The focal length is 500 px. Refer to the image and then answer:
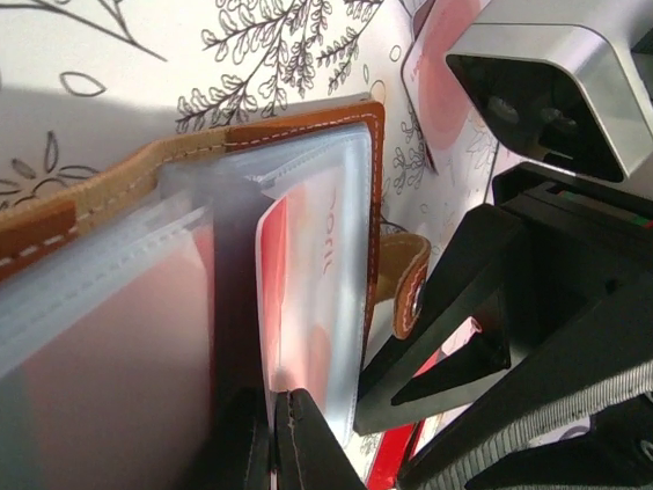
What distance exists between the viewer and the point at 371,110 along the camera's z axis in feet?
0.427

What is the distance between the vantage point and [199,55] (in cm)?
8.0

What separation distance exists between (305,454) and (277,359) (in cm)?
3.4

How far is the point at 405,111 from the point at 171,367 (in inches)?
4.13

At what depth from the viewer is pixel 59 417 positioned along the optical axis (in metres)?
0.063

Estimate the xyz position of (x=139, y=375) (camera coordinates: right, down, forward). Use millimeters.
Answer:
(-28, 20, 74)

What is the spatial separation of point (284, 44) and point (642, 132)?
81 mm

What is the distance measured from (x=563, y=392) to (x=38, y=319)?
110 millimetres

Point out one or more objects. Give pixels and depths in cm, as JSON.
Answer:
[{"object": "brown card holder", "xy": [4, 249], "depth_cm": 5.9}, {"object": "snap strap", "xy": [406, 283], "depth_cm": 13.5}]

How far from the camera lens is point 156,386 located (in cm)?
7.6

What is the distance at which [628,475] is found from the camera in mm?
142

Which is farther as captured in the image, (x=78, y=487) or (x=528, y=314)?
(x=528, y=314)

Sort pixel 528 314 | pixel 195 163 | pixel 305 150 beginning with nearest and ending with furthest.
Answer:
pixel 195 163, pixel 305 150, pixel 528 314

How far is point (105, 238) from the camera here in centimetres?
6.9

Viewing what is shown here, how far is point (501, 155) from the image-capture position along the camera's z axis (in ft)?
0.817

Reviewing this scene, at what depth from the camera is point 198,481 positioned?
0.060m

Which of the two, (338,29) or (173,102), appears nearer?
(173,102)

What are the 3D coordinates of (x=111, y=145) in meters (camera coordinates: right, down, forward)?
(-0.031, -0.015, 0.070)
